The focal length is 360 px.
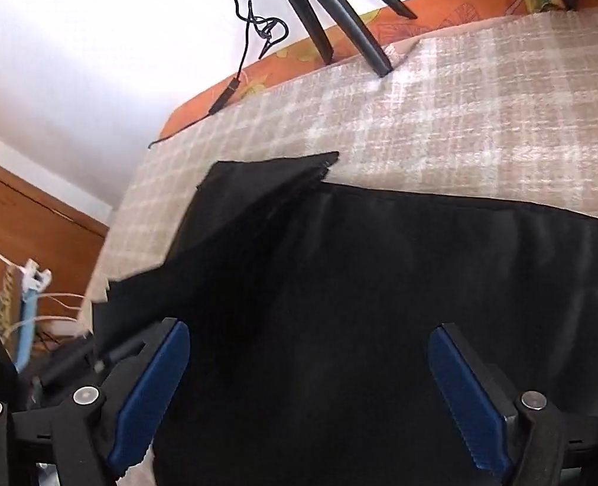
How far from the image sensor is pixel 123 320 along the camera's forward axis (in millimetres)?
179

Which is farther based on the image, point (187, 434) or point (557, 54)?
point (187, 434)

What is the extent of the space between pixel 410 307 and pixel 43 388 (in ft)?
0.753

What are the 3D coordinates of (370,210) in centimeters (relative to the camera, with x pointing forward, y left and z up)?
(20.8, -4.2, 1.9)

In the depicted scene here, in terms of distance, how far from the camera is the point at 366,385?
16.5 centimetres

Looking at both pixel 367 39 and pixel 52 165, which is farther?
pixel 52 165

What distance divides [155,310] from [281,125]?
0.684 feet

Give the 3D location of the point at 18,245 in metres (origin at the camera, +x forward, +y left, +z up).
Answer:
(1.203, 1.185, -0.028)

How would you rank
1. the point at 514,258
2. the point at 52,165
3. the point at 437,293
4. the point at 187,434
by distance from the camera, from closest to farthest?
the point at 514,258 → the point at 437,293 → the point at 187,434 → the point at 52,165

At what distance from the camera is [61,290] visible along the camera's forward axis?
1.311 metres

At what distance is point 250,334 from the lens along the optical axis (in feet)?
0.749

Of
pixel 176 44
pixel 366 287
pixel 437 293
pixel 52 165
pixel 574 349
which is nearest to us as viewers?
pixel 574 349

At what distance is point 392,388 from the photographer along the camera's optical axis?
6.10 inches

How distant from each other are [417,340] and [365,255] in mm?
58

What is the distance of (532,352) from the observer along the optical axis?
12.0cm

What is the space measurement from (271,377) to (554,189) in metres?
0.186

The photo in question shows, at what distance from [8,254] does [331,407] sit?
61.12 inches

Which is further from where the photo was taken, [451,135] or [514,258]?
[451,135]

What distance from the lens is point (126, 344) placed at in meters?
0.181

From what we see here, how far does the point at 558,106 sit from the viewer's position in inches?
6.18

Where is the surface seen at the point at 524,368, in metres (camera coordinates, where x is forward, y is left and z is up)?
(0.119, -0.089, -0.051)

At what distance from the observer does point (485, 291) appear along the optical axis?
0.145 meters

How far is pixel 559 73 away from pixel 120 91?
2.366 ft
